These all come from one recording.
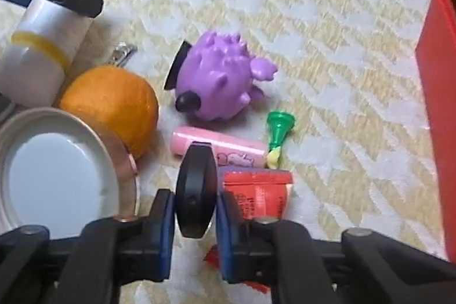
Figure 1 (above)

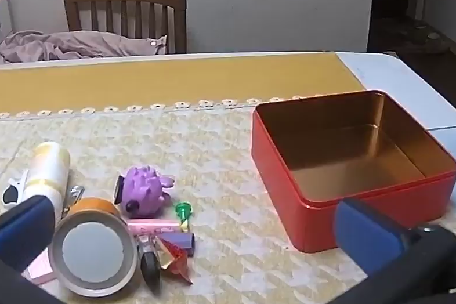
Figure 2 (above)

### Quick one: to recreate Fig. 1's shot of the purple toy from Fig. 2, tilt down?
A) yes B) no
A

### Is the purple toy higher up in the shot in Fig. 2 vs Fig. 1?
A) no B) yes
A

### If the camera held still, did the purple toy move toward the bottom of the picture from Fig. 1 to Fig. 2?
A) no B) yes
B

